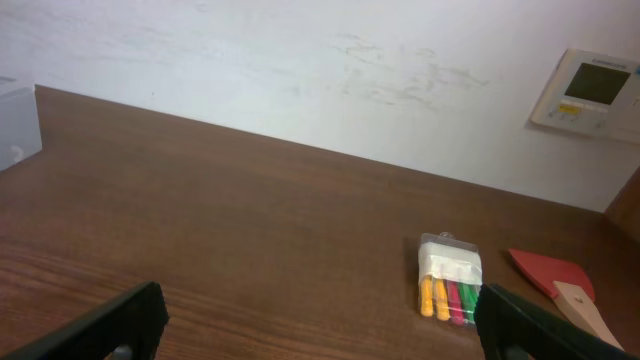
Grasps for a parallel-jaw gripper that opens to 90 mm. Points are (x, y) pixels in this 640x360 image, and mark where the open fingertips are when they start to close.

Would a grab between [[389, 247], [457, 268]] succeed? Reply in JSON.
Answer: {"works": false, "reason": "finger_hits_object"}

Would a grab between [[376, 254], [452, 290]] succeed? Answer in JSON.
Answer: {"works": false, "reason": "finger_hits_object"}

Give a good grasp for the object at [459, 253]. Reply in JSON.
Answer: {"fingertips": [[406, 270], [479, 292]]}

